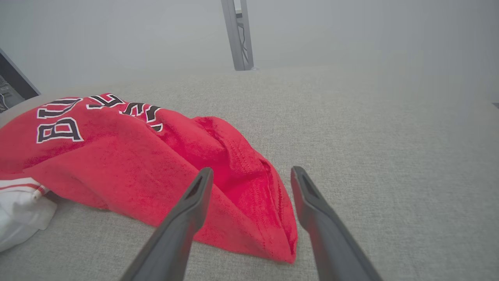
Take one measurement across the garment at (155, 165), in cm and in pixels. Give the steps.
True span ~ 11.0 cm
Edges: (139, 220), (173, 111)
Span in the image = sqrt((173 - 139)**2 + (220 - 111)**2) = 114 px
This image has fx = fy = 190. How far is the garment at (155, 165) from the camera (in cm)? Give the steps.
Depth = focal length * true span / span in the image = 190 * 11.0 / 114 = 18.3 cm
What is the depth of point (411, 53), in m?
0.58
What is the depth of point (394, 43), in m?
0.57
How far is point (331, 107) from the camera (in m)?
0.25
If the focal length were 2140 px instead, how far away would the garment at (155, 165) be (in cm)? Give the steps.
Depth = focal length * true span / span in the image = 2140 * 11.0 / 114 = 206.5 cm
